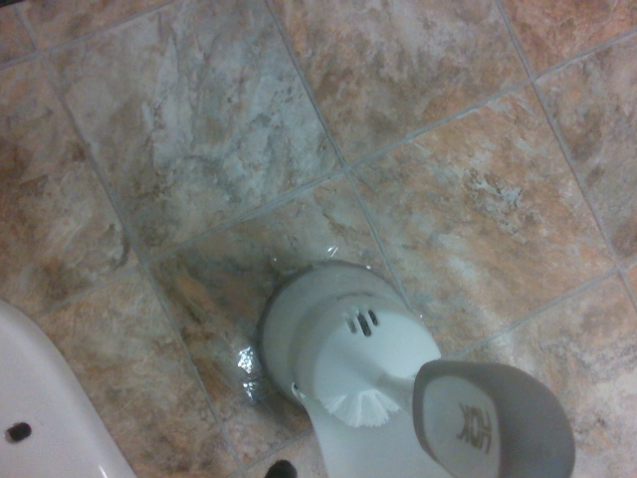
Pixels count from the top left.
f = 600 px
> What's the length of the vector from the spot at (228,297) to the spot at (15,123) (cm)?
23.3 cm
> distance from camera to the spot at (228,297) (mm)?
538 mm
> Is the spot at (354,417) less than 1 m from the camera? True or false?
true
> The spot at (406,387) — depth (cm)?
32.8 cm
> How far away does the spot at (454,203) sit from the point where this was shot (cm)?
56.3 cm
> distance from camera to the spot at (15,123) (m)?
0.518 m
